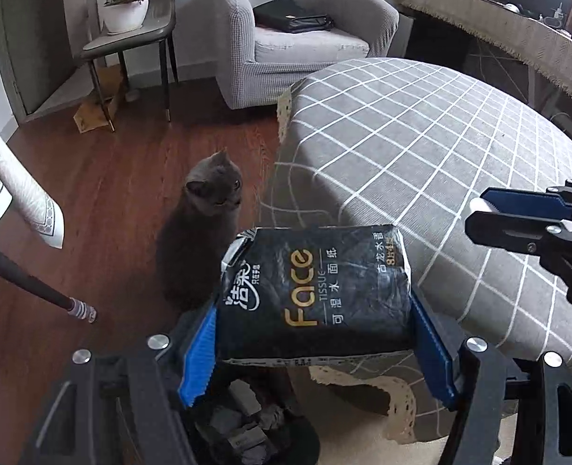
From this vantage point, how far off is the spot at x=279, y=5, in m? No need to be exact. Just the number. 1.05
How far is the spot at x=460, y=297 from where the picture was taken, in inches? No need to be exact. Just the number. 5
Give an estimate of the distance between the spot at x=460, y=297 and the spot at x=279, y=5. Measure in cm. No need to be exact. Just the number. 142
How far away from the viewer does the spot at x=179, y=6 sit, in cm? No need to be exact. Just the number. 108
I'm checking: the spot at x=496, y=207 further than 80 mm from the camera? yes
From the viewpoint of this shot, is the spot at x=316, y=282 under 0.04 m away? no
